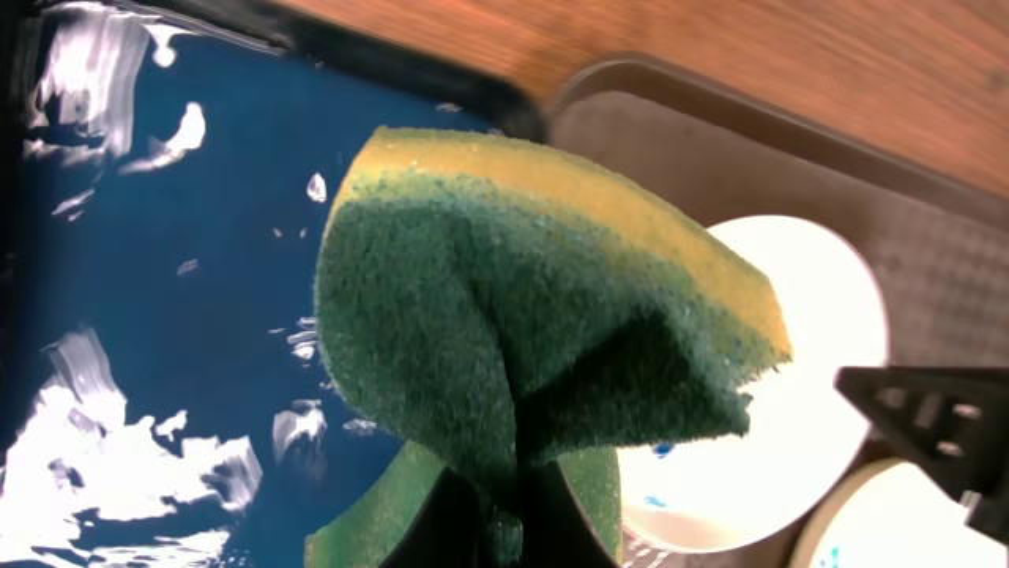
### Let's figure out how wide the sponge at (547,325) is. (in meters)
0.067 m.

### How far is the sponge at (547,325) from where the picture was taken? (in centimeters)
7.8 cm.

